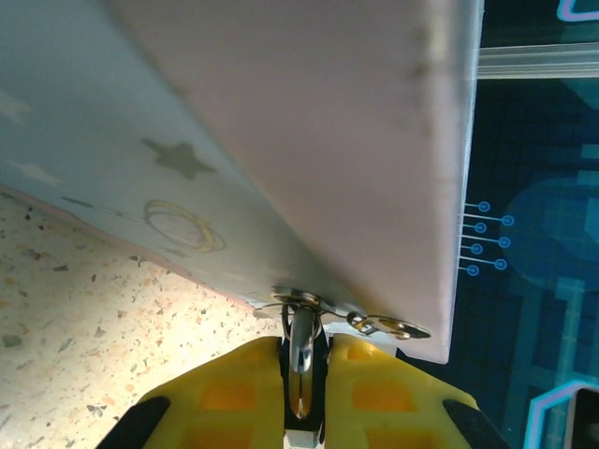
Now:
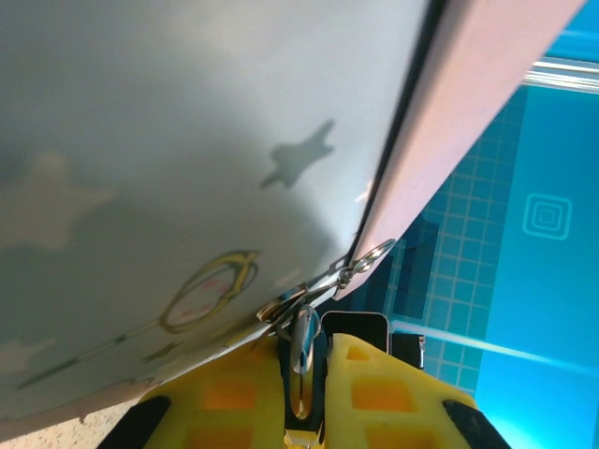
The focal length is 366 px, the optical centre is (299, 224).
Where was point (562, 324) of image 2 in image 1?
out of view
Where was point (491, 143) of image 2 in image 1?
out of view
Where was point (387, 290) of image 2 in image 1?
[563, 342]
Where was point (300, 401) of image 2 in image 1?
moved
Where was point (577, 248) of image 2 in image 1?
out of view
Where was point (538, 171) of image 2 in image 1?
out of view
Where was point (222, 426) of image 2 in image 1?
on the gripper
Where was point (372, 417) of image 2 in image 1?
on the gripper
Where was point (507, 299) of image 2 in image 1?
out of view
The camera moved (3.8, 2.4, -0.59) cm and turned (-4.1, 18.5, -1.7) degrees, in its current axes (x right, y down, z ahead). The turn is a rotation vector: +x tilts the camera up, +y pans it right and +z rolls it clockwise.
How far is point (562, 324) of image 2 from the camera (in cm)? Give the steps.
Same point in image 1: out of view, so can't triangulate
Depth by eye ~ 61.4 cm
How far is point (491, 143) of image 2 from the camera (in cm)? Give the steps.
Same point in image 1: out of view, so can't triangulate
Depth by eye ~ 66.8 cm
